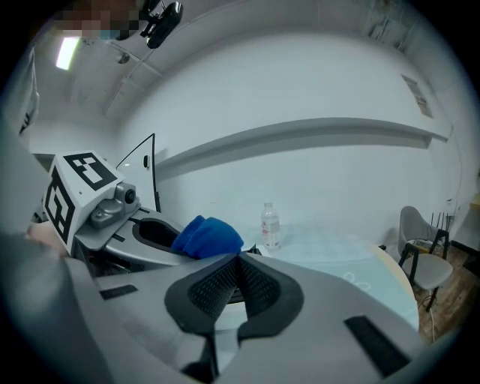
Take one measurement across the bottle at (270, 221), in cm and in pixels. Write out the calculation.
Actual size ~ 21.6 cm
Opposite edges: (269, 202), (272, 249)
Size in pixels = sqrt((272 - 269)**2 + (249 - 202)**2) = 47 px
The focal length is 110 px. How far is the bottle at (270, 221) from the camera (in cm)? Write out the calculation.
Distance from the camera = focal length * actual size / size in pixels = 110 * 21.6 / 47 = 50.6 cm
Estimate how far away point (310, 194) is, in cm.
77.6
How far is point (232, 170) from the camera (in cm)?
95.1
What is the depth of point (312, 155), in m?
0.752
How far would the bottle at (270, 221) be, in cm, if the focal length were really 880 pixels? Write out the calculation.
Distance from the camera = focal length * actual size / size in pixels = 880 * 21.6 / 47 = 404.4 cm
